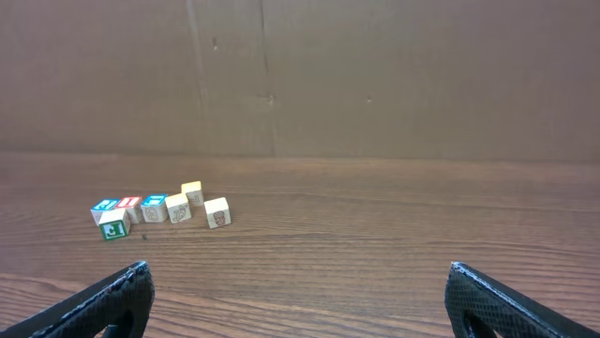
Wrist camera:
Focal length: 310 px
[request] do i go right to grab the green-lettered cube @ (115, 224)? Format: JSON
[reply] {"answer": false}
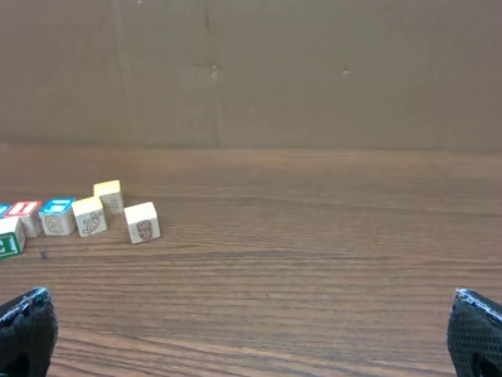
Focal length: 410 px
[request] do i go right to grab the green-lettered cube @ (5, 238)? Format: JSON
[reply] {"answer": false}
